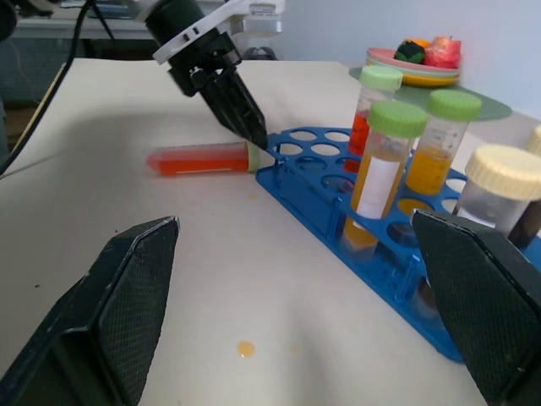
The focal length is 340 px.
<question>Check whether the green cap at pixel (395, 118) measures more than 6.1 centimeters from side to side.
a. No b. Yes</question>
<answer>a</answer>
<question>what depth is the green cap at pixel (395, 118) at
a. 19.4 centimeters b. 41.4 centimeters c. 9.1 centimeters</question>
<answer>a</answer>
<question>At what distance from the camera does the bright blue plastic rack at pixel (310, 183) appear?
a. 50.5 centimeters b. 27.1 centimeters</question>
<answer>b</answer>
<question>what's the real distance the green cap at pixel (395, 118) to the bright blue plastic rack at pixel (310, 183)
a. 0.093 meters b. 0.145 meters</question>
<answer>a</answer>
